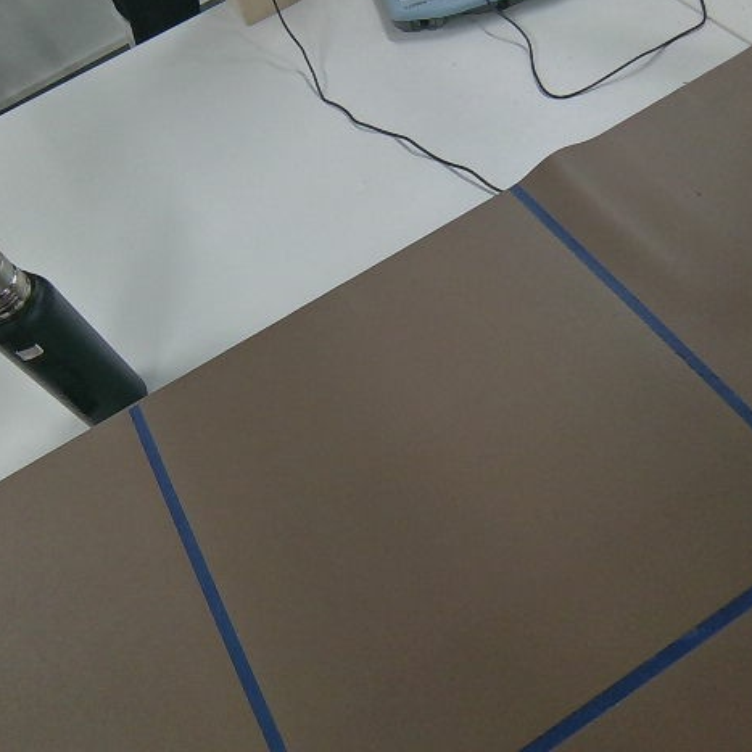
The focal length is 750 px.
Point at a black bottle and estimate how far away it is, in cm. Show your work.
Position in the image: (23, 316)
Endpoints: (16, 363), (72, 307)
Span in pixels = √((72 - 16)² + (363 - 307)²) = 79 px
Actual span ≈ 6.5 cm
Depth = focal length · actual span / span in pixels = 750 · 6.5 / 79 = 61.7 cm
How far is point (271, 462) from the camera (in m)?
0.60
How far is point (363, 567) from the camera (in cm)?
54.1
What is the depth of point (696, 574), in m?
0.50
